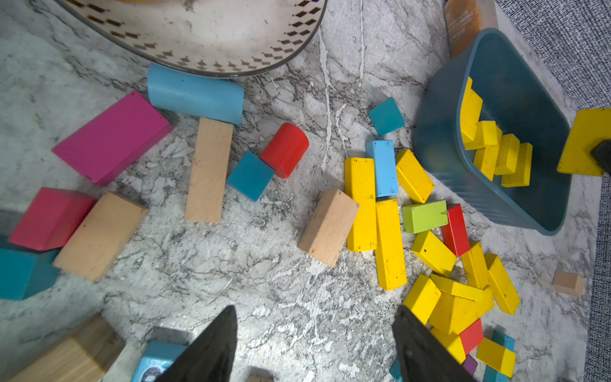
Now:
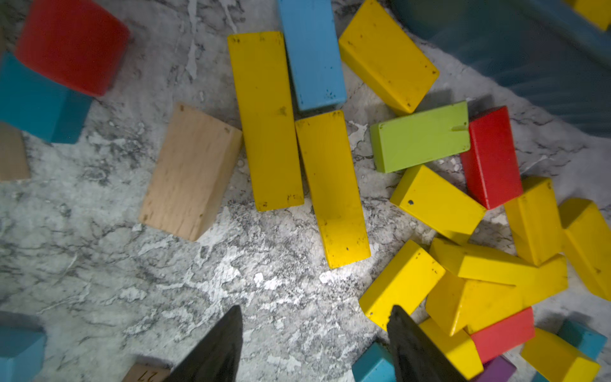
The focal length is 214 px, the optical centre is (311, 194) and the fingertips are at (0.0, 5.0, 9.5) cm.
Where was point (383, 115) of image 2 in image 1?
[407, 202]
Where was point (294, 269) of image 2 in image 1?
[361, 293]
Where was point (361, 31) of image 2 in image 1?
[405, 163]
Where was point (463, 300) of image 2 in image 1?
[454, 309]
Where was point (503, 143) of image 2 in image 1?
[461, 222]
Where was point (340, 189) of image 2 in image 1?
[394, 241]
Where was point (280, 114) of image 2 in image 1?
[370, 198]
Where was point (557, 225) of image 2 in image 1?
[485, 267]
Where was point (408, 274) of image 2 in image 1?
[424, 295]
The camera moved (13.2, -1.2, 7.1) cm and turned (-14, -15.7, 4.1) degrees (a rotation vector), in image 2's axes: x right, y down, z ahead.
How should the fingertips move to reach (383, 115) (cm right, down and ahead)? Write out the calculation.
Same point in image 1: (407, 202)
Lens distortion: small
Without the rotation = (407, 202) rotated by (14, 15.7, -4.1) degrees = (492, 134)
Disparity in x = 492 - 383 = 109 px
Pixels from centre = 492 - 311 = 181 px
Depth = (focal length * move right - pixels from centre * move ahead) / disparity = (214 * 13.2 - 181 * 7.1) / 109 = (2824.8 - 1285.1) / 109 = 1539.7 / 109 = 14.1 cm
Right of the camera ~ 4.7 cm
Down from the camera ~ -4.9 cm
From the fingertips = (right, down, depth) - fingertips = (4.7, -4.9, 14.1) - (0.0, 5.0, 9.5) = (4.7, -9.9, 4.6) cm
Would the fingertips close on that exact spot? no
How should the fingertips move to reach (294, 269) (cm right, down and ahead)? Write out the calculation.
Same point in image 1: (361, 293)
Lens distortion: small
Without the rotation = (361, 293) rotated by (14, 15.7, -4.1) degrees = (428, 236)
Disparity in x = 428 - 294 = 134 px
Pixels from centre = 428 - 311 = 117 px
Depth = (focal length * move right - pixels from centre * move ahead) / disparity = (214 * 13.2 - 117 * 7.1) / 134 = (2824.8 - 830.7) / 134 = 1994.1 / 134 = 14.9 cm
Right of the camera ~ -1.2 cm
Down from the camera ~ 4.9 cm
From the fingertips = (right, down, depth) - fingertips = (-1.2, 4.9, 14.9) - (0.0, 5.0, 9.5) = (-1.2, -0.1, 5.4) cm
Would the fingertips close on that exact spot? no
